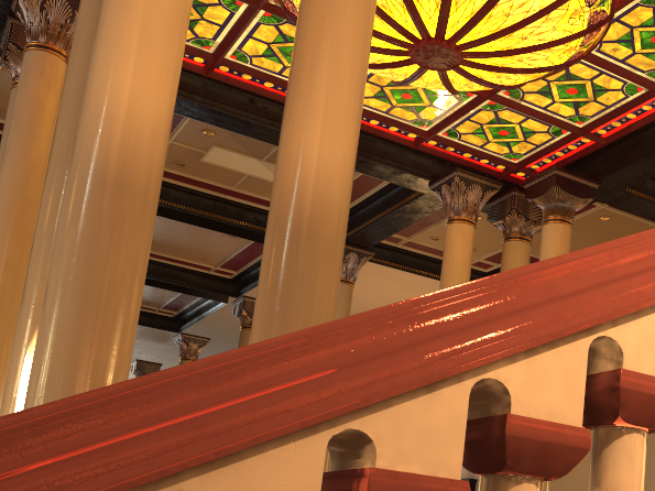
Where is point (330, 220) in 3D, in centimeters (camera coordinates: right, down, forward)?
(2, -10, 430)

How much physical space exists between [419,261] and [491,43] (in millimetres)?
7383

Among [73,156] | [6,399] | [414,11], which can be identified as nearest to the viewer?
[73,156]

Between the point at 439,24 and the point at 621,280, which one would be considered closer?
the point at 621,280

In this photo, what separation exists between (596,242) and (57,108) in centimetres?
793

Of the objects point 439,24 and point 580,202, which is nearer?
point 439,24

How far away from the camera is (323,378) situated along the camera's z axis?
0.80m

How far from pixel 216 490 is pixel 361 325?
0.21 metres

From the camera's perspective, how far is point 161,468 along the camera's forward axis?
0.71m

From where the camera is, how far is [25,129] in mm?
8808

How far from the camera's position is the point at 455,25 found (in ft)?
26.7

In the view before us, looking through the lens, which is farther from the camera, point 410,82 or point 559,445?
point 410,82

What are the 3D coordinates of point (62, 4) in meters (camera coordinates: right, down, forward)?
(-2.24, -2.00, 9.10)

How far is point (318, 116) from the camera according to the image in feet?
14.5

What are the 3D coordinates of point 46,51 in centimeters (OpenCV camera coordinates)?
(-237, -160, 904)

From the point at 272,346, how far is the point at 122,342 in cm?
312

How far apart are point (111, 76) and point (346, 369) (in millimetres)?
3471

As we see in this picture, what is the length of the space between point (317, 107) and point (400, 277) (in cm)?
1286

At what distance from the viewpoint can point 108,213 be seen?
154 inches

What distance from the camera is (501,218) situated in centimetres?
1181

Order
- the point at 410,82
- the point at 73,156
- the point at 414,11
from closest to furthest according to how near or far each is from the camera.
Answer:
the point at 73,156, the point at 414,11, the point at 410,82

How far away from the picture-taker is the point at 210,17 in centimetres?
975

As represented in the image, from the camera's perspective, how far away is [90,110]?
4.08 meters
